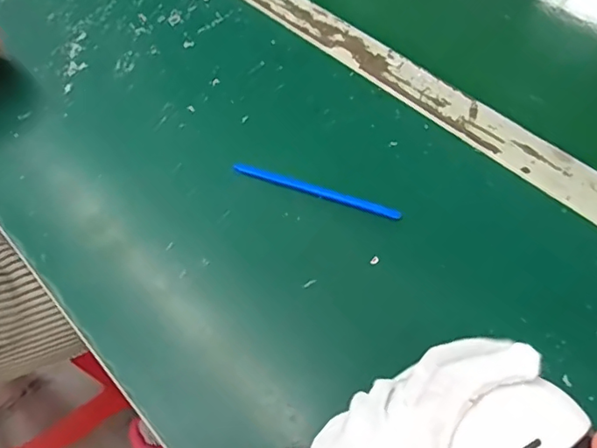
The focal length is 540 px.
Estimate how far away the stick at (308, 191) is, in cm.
40.1
